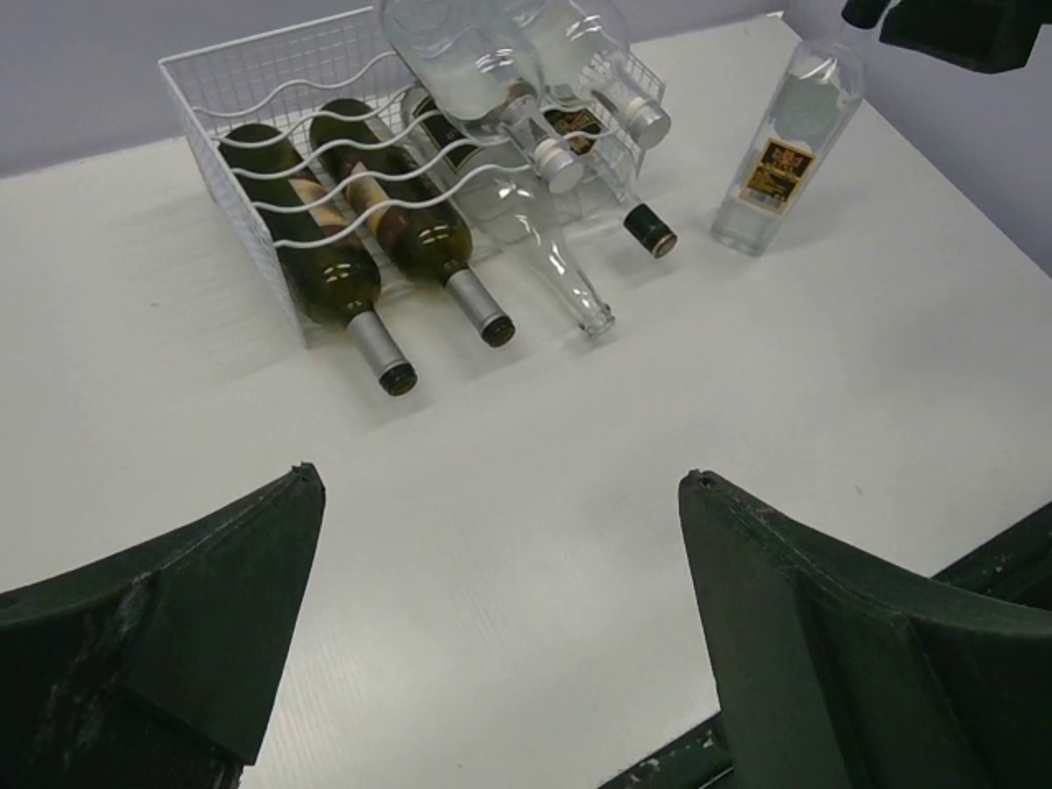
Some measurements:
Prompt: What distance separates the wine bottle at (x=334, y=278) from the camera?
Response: Approximately 51.5 cm.

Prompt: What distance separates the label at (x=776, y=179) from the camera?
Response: Approximately 59.0 cm.

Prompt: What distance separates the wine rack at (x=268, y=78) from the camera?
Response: Approximately 58.3 cm.

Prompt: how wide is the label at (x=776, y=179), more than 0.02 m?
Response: Yes.

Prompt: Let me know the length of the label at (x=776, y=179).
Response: Approximately 6.4 cm.

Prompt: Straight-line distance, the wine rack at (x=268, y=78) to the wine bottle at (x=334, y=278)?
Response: Approximately 22.5 cm.

